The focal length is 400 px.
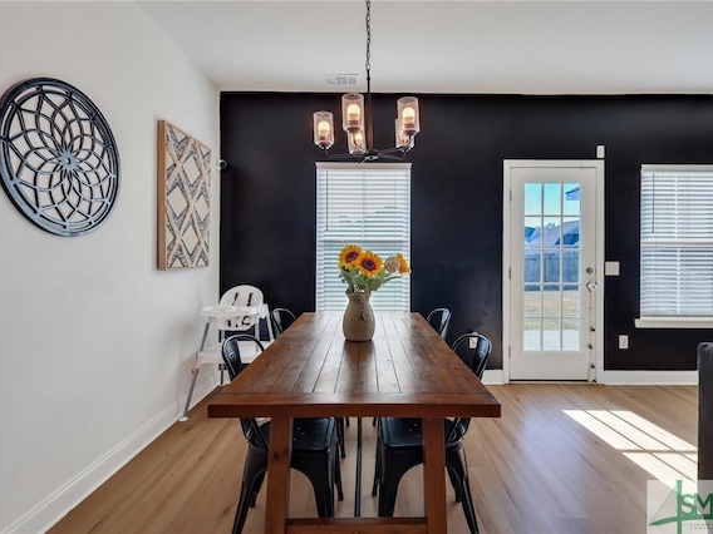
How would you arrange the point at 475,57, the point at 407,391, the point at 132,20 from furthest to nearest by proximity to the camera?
the point at 475,57
the point at 132,20
the point at 407,391

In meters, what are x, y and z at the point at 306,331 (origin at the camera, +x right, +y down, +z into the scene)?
(-0.28, 0.37, 2.30)

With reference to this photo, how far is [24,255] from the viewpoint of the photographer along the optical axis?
178cm

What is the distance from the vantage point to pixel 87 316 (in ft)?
7.12

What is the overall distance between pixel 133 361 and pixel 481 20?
3130 millimetres

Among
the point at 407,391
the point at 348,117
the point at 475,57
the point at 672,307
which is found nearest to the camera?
the point at 407,391

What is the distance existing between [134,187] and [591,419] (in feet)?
11.8

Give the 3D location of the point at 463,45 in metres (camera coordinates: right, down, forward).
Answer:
(0.79, -1.63, 2.93)

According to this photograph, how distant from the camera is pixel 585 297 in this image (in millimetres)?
3798

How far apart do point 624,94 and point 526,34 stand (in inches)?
67.2

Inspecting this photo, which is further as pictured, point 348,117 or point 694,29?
point 694,29

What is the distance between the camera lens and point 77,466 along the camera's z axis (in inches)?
82.1

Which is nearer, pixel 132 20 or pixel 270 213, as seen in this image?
pixel 132 20

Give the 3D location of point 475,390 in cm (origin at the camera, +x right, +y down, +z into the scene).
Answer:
(38, 40, 128)

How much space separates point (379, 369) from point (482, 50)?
2.64 meters

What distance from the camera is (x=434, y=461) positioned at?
4.37ft

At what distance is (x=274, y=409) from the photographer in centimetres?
119

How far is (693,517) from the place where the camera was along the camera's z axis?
1.82 meters

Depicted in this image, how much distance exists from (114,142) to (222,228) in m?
1.59

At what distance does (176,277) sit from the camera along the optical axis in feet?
10.2

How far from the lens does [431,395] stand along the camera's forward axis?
124cm

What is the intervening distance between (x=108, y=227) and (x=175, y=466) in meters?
1.44

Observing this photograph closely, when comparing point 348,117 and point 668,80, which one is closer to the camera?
point 348,117
